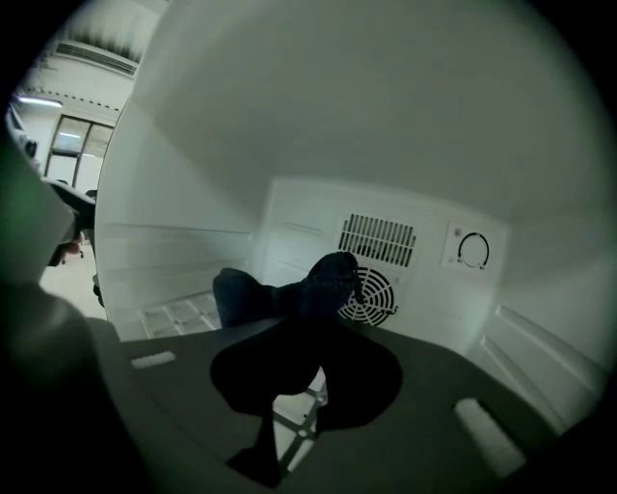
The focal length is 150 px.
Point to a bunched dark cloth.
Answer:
(317, 286)

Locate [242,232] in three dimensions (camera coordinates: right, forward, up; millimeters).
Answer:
(-100, 200, 18)

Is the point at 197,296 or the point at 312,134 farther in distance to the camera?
the point at 197,296

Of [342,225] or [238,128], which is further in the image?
[342,225]

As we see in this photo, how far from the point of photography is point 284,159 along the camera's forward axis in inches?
6.03

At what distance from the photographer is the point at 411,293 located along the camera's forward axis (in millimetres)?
146

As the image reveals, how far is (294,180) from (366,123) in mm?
142

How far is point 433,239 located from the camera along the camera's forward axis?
137 mm

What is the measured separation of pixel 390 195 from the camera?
15.5 centimetres

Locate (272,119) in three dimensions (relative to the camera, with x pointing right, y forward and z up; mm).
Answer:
(-29, 86, 93)

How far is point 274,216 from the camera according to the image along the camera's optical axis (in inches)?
8.67

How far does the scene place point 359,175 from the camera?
5.83 inches

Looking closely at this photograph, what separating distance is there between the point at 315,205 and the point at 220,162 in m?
0.129

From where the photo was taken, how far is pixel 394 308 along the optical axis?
15.1 centimetres

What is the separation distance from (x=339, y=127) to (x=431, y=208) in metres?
0.135

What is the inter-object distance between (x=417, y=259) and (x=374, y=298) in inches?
2.68

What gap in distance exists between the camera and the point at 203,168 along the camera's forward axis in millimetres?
124

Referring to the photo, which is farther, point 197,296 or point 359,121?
point 197,296
